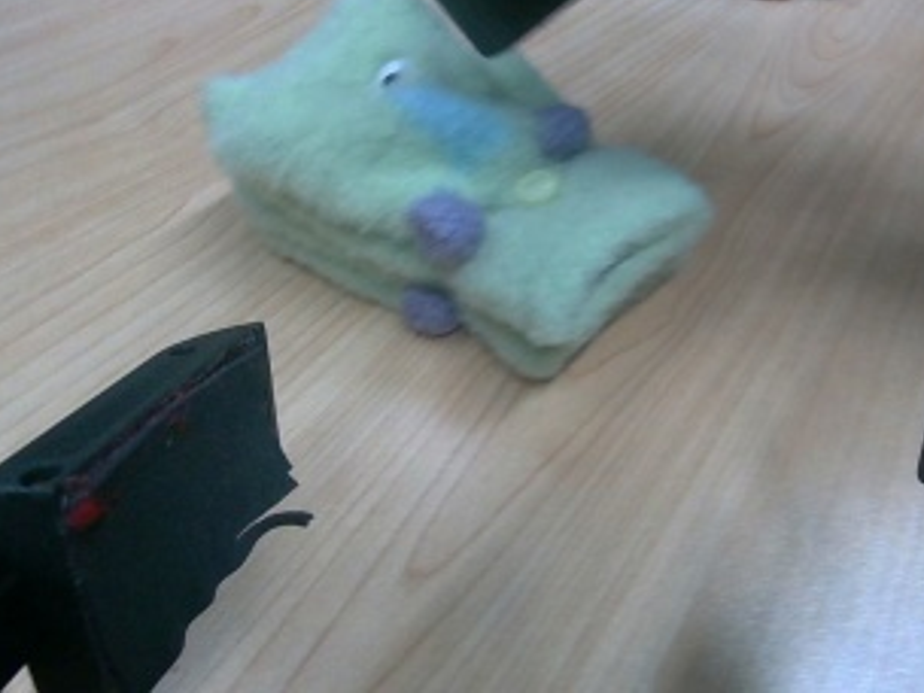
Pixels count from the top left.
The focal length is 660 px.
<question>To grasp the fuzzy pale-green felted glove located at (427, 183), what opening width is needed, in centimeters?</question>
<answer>10.2 centimeters</answer>
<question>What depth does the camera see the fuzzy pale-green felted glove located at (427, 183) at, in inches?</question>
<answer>6.1 inches</answer>
